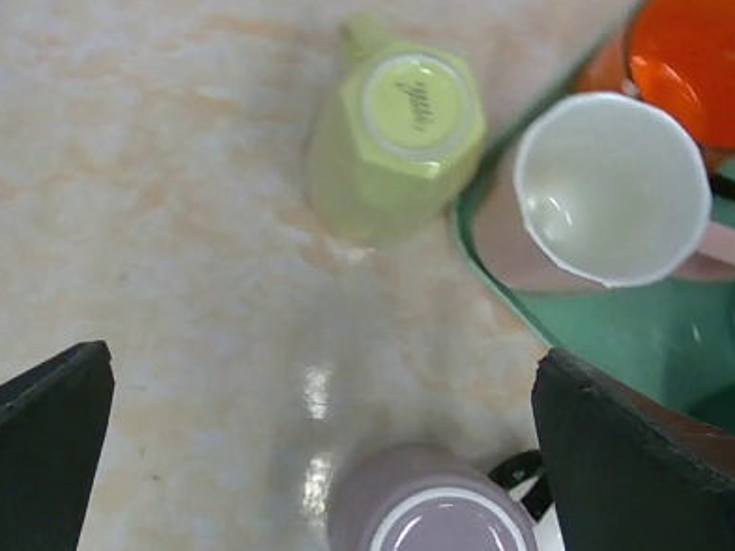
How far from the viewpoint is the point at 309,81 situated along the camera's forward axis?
42.2 centimetres

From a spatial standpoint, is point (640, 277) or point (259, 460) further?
point (259, 460)

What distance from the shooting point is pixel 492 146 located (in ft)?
1.39

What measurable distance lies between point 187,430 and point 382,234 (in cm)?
14.8

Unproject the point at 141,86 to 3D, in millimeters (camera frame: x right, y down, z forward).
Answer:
(-130, -108, 410)

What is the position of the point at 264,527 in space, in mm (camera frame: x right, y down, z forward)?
(-55, 135, 386)

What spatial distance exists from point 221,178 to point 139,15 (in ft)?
0.36

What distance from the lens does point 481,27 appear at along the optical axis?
43.9cm

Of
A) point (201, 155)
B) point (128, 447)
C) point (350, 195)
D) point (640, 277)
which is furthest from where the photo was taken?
point (201, 155)

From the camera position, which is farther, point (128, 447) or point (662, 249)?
point (128, 447)

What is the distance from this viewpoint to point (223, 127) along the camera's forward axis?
0.41m

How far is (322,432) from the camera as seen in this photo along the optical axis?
0.40 metres

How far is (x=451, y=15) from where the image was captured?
0.44m

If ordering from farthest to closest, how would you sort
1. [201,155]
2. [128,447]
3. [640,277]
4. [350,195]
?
[201,155], [128,447], [350,195], [640,277]

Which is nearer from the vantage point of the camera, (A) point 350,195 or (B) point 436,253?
(A) point 350,195

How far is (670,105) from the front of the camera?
428 millimetres

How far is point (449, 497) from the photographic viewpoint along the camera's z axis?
12.37 inches

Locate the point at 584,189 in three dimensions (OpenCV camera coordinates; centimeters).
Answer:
(10.3, -4.1, 35.5)

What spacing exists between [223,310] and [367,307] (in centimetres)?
8.0

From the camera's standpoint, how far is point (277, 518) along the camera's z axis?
38.7cm

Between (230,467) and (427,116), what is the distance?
0.692ft

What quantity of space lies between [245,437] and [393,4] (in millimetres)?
265

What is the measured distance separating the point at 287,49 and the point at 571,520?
0.35 m
